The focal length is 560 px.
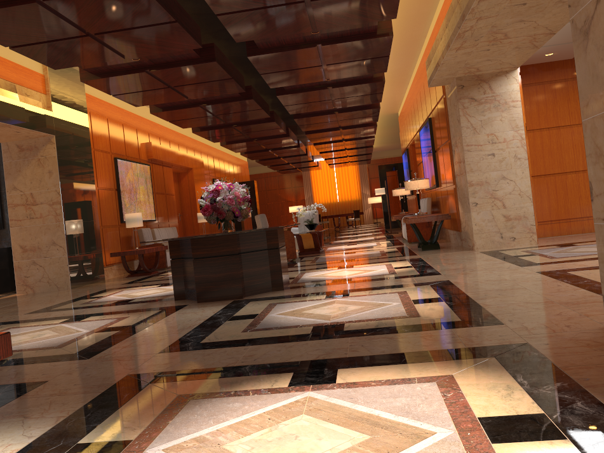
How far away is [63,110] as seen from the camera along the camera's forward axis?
33.6 ft

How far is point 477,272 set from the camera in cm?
622

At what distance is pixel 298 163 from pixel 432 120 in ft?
47.3

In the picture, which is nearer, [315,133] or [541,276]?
[541,276]

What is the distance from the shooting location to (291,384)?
280 centimetres

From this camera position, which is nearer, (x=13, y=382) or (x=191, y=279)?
(x=13, y=382)

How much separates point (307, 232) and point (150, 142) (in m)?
5.17

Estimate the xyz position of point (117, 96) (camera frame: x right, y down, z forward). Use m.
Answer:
(-3.24, -2.28, 9.81)

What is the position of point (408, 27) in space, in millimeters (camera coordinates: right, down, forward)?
(2009, -3778, 10590)

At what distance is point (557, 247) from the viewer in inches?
314

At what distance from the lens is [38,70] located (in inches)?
383

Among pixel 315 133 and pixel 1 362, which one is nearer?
pixel 1 362

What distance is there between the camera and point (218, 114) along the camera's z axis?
40.9ft

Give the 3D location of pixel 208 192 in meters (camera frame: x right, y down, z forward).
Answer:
(-1.12, -0.40, 6.70)

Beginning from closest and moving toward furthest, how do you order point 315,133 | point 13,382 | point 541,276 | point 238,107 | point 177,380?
point 177,380 < point 13,382 < point 541,276 < point 238,107 < point 315,133

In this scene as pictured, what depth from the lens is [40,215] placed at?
9936 mm

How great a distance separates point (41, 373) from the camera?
11.9 feet

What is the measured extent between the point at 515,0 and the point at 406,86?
410 inches

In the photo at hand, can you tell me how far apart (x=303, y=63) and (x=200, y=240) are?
4136 mm

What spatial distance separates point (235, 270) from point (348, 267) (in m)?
2.60

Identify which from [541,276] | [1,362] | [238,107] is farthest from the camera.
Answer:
[238,107]

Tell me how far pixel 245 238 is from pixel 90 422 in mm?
3876

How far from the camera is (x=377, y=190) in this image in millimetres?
17139
